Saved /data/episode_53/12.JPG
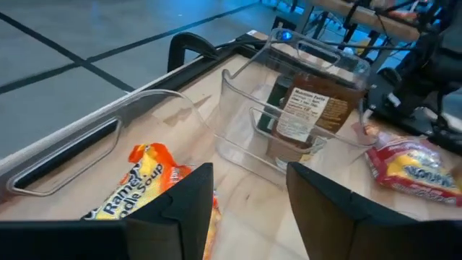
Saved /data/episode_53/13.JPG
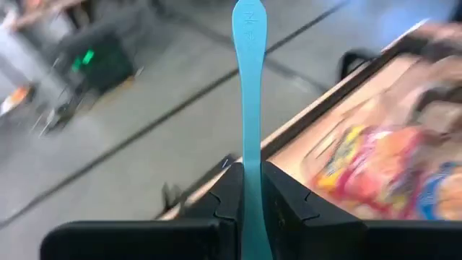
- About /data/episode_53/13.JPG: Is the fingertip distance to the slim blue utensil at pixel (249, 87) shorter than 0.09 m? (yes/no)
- Yes.
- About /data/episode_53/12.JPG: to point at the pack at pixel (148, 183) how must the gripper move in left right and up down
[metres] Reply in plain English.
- Go 0.078 m left and 0.048 m down.
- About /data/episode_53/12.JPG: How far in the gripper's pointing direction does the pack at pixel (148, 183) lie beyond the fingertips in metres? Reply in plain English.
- 0.066 m from the fingertips.
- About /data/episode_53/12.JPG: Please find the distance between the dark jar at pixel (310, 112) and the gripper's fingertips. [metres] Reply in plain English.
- The fingertips are 0.178 m from the dark jar at pixel (310, 112).
